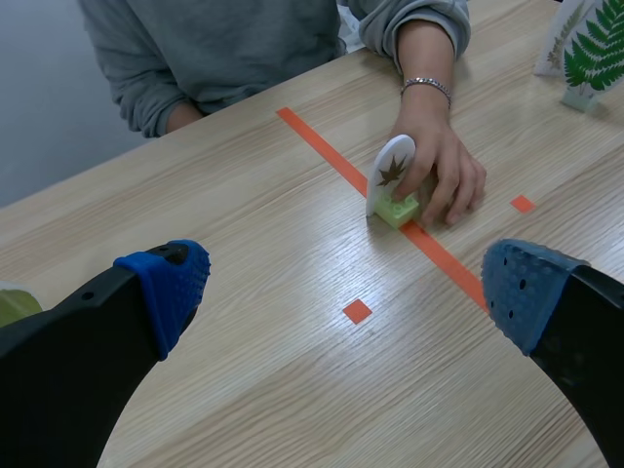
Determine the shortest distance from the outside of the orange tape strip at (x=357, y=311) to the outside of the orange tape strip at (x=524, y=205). 0.196 meters
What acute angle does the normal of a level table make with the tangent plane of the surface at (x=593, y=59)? 10°
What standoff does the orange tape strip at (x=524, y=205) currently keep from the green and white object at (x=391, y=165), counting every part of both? 0.108 meters
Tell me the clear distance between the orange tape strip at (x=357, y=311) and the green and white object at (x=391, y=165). 0.086 meters
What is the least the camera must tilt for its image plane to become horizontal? 38°
